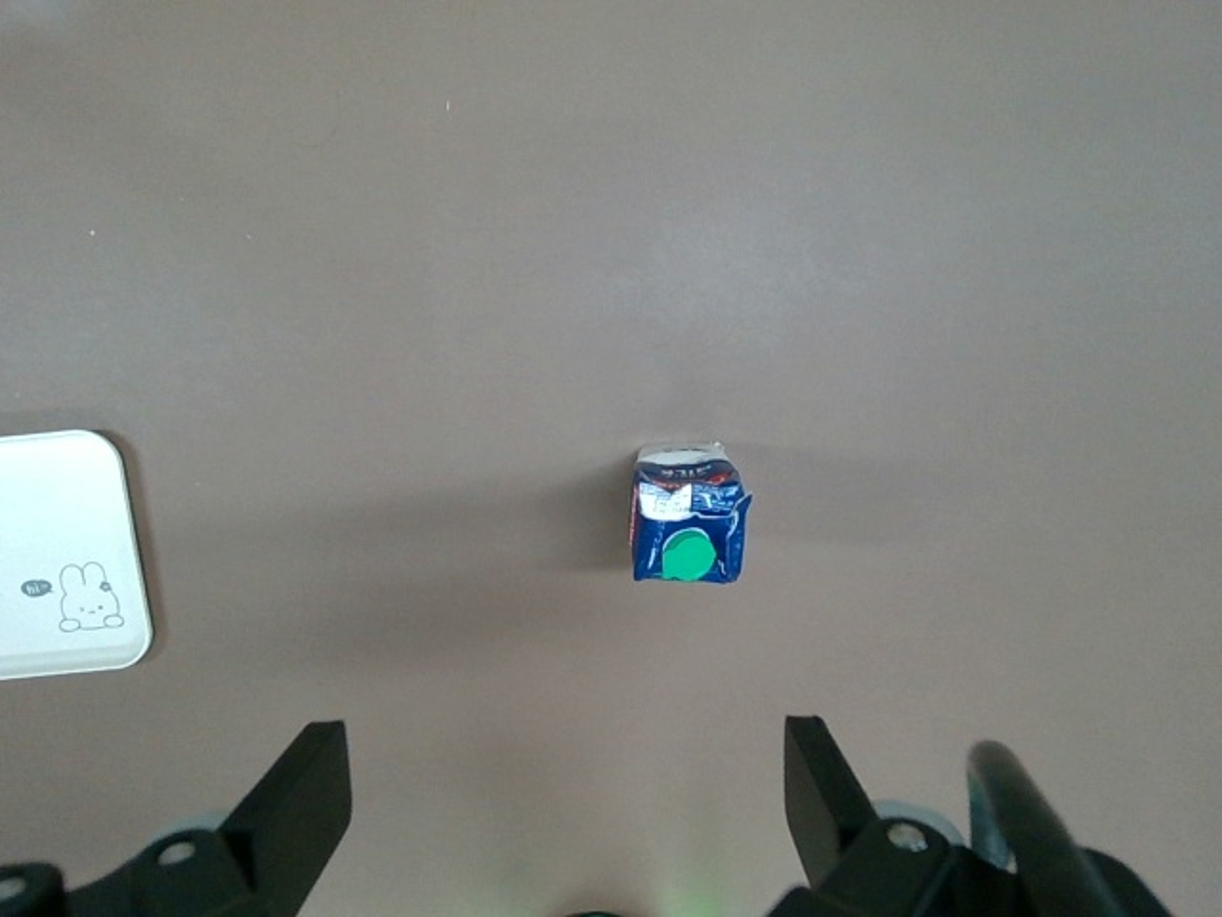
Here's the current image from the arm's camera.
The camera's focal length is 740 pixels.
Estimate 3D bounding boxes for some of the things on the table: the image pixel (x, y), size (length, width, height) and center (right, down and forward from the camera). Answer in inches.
1. small blue box: [690, 509]; [2.9, 2.8, 7.9]; [2.0, 1.2, 22.0] in

